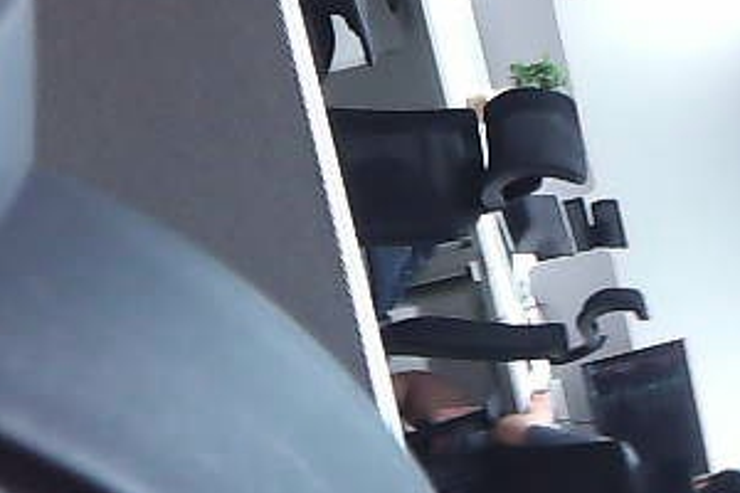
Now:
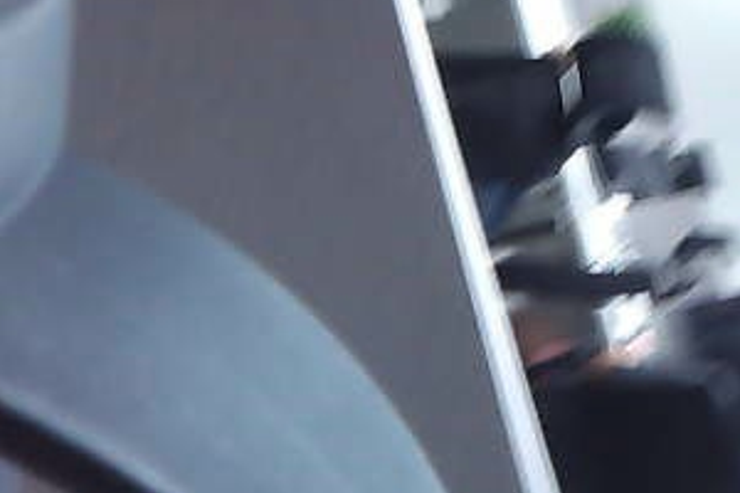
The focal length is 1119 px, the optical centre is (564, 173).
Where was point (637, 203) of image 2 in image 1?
[541, 264]
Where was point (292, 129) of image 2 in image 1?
[193, 235]
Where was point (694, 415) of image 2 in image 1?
[604, 471]
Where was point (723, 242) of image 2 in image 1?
[634, 299]
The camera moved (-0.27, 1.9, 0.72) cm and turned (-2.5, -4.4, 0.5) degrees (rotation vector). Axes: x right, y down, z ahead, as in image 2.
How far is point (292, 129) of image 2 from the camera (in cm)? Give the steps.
Match in image 1: (193, 235)
Lens distortion: small
Without the rotation = (193, 235) rotated by (2.5, 4.4, -0.5) degrees = (287, 188)
Parallax in y = 188 - 129 = 59 px
Pixels from centre = 188 - 173 = 15 px
Depth = (focal length * move down - pixels from centre * move ahead) / parallax = (1119 * 1.9 - 15 * 0.72) / 59 = (2126.1 - 10.8) / 59 = 2115.3 / 59 = 35.9 cm
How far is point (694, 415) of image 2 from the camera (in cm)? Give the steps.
Match in image 1: (604, 471)
Lens distortion: small
Without the rotation = (604, 471) rotated by (2.5, 4.4, -0.5) degrees = (692, 420)
Parallax in y = 420 - 415 = 5 px, too small to triangulate
Depth by eye ~ 301.4 cm
